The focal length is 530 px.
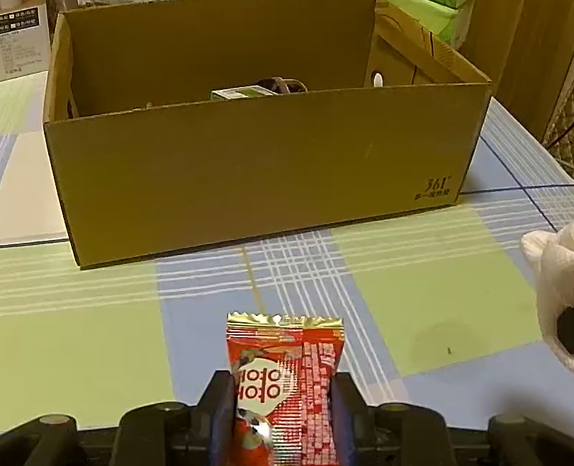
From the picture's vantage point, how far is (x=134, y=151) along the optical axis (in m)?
0.324

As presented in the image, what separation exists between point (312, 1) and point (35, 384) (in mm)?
432

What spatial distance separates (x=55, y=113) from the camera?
0.314m

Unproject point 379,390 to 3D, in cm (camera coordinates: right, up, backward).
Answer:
(5.9, -10.0, -32.4)

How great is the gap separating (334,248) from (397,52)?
226 millimetres

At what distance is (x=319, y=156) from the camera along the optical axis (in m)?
0.377

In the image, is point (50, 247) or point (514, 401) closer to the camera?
point (514, 401)

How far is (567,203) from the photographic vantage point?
499 millimetres

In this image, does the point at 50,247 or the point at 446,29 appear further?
the point at 446,29

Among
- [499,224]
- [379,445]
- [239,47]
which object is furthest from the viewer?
[239,47]

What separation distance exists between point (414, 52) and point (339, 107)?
0.576 ft

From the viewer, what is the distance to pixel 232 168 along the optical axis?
0.359 meters

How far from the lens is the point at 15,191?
43.6 cm

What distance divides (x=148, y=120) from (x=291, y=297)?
0.523ft

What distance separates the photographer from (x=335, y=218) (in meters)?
0.430

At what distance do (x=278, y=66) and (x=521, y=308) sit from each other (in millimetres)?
345

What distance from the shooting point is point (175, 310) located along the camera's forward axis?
1.181 feet

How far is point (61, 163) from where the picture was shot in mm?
312

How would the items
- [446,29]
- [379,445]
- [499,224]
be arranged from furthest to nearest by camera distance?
[446,29]
[499,224]
[379,445]

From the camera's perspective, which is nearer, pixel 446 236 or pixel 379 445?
pixel 379 445

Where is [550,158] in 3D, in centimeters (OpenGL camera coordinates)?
(30.4, 8.8, -55.5)

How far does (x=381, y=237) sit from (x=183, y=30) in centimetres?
27.4

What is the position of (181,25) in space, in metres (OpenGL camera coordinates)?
(-0.102, 0.202, -0.479)
